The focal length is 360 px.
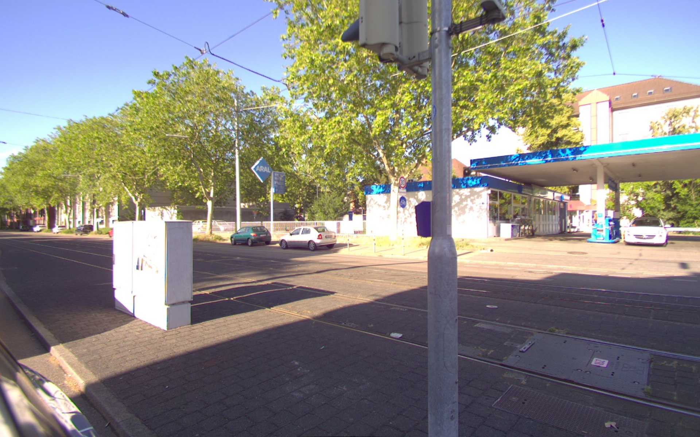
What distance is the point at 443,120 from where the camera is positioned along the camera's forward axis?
6.19ft

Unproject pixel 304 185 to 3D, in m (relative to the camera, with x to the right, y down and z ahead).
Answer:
(-6.16, -4.78, 56.34)

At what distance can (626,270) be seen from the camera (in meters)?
11.6

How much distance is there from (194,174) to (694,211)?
50.0 m

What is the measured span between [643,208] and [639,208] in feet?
1.30

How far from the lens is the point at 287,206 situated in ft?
194

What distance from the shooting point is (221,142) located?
37554 mm

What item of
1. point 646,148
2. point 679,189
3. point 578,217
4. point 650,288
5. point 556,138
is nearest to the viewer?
point 650,288

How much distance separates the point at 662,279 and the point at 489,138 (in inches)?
509

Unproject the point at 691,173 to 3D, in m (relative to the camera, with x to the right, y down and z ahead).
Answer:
(24.37, -3.01, 25.60)

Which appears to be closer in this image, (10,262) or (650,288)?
(650,288)

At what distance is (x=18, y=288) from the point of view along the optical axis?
832cm

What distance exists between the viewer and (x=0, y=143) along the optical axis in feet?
62.9

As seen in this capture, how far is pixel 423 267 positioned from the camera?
11814 millimetres

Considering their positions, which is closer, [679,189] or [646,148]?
[646,148]

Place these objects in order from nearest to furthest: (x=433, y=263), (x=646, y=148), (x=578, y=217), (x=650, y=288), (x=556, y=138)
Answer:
(x=650, y=288) < (x=433, y=263) < (x=646, y=148) < (x=578, y=217) < (x=556, y=138)

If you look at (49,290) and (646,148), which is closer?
(49,290)

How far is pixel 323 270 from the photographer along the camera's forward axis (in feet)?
34.2

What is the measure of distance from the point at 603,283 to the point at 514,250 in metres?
9.85

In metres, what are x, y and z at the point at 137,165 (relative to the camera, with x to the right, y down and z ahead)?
(-21.24, -5.13, 37.24)

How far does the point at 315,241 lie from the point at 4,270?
13140 millimetres

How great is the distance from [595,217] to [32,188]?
86776 mm

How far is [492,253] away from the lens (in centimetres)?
1704
